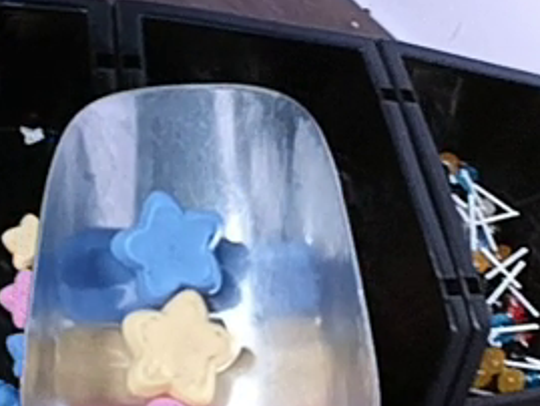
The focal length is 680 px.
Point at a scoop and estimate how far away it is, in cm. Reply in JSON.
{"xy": [237, 153], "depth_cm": 14.6}
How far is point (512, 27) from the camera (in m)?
0.543
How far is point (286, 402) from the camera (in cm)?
11.7
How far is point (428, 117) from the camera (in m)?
0.351
